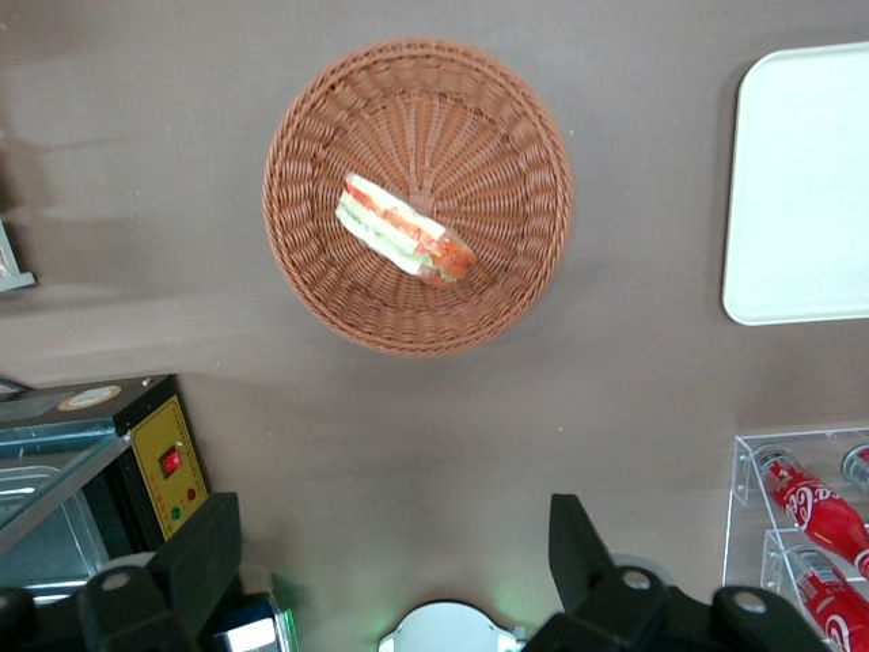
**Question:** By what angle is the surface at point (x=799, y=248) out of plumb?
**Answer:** Approximately 89 degrees

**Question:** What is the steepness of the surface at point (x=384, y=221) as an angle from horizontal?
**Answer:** Approximately 48 degrees

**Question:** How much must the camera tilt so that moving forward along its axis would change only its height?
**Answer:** Approximately 17 degrees

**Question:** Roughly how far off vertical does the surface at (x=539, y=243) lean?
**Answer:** Approximately 33 degrees

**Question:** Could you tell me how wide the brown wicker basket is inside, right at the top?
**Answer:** Approximately 27.3cm

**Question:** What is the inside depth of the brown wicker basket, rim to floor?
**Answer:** Approximately 4.6cm

